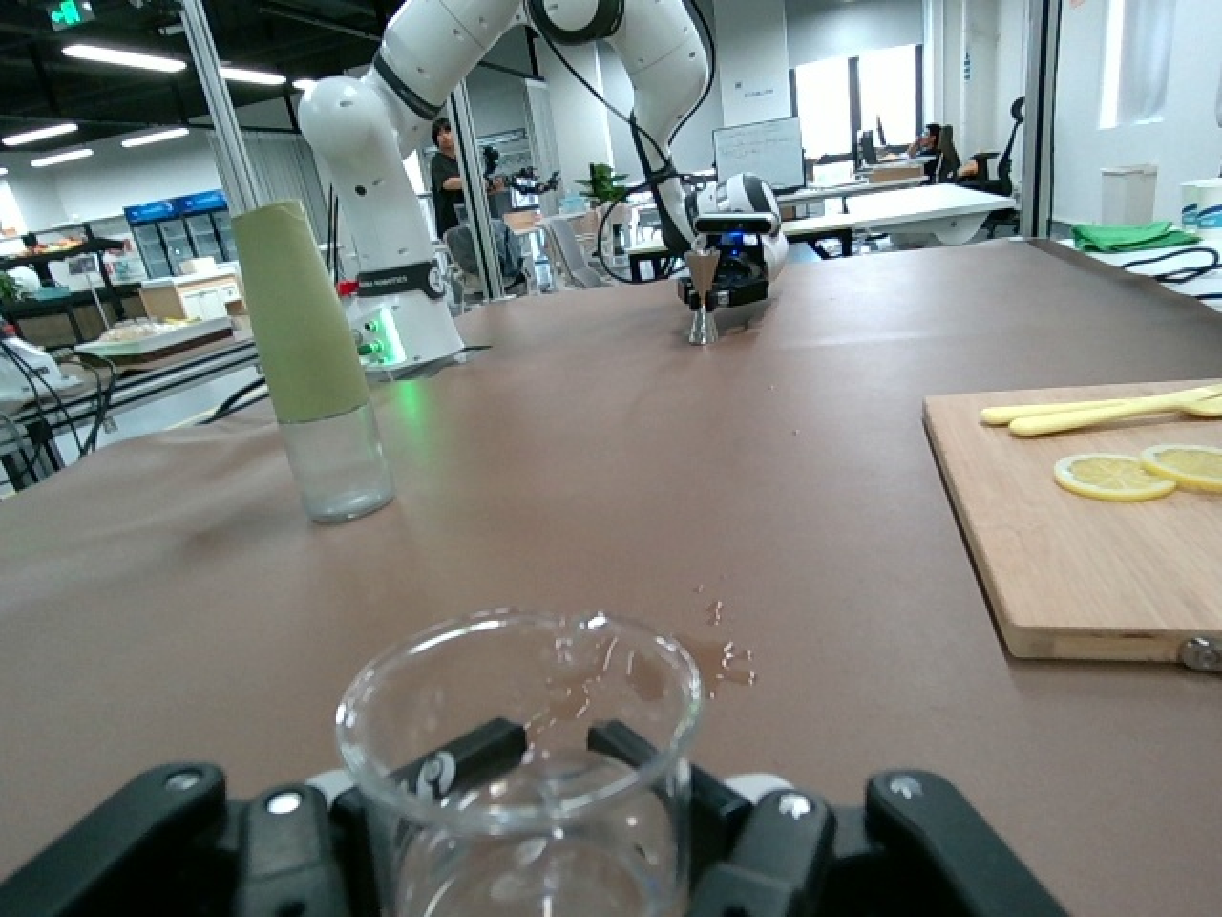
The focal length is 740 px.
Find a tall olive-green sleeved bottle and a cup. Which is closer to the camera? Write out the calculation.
Tall olive-green sleeved bottle: at (302, 339), depth ≈ 52.9 cm
Cup: at (520, 768), depth ≈ 13.7 cm
Comparison: 13.7 < 52.9
Closer to the camera: cup
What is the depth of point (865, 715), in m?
0.291
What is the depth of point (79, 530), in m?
0.634
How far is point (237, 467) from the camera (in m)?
0.748
